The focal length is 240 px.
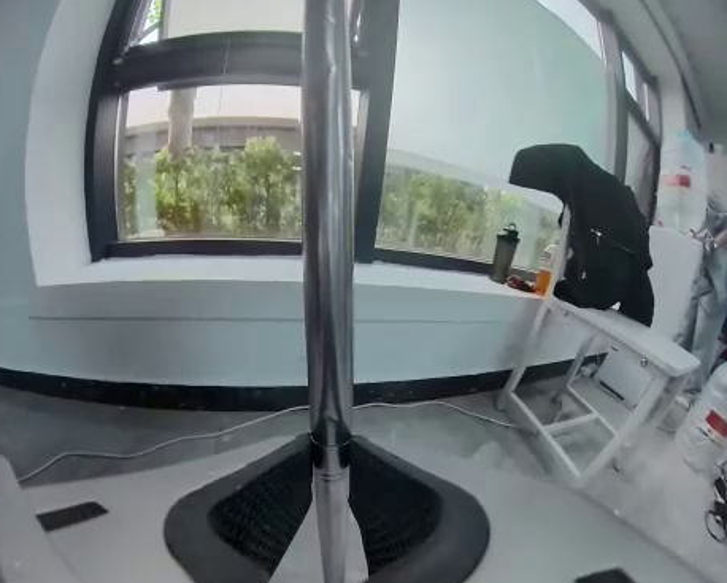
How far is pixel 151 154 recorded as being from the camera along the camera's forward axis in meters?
0.60

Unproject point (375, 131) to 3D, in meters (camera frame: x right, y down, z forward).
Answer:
(0.046, -0.497, 0.691)

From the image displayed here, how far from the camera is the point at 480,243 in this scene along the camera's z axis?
1.03 metres

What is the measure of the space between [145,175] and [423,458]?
124.8 cm

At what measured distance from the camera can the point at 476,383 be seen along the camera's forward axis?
2.606 ft

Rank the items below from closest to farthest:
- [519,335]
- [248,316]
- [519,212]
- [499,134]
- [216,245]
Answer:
[248,316], [216,245], [519,335], [499,134], [519,212]

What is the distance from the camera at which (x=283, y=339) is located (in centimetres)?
54.3

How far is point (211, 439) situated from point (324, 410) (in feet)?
1.96

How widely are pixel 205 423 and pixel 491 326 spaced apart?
888 mm

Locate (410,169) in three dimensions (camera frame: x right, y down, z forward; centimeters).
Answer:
(17.8, -45.4, 86.3)

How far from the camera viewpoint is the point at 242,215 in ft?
2.50

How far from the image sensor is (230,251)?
0.70 meters

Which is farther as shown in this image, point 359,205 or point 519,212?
point 519,212

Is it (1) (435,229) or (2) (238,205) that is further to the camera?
(1) (435,229)

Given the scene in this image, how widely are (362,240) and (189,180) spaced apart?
63.2cm

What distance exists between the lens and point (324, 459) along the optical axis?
0.309 feet

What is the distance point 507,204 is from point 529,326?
1.849ft

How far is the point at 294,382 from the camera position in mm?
588

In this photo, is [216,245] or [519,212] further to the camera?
[519,212]

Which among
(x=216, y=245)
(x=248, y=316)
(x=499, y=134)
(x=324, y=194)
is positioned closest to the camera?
(x=324, y=194)

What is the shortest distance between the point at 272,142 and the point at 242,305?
588mm

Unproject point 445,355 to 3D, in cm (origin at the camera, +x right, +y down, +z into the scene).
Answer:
(25.1, 18.8, 70.3)

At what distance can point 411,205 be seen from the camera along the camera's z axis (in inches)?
35.87
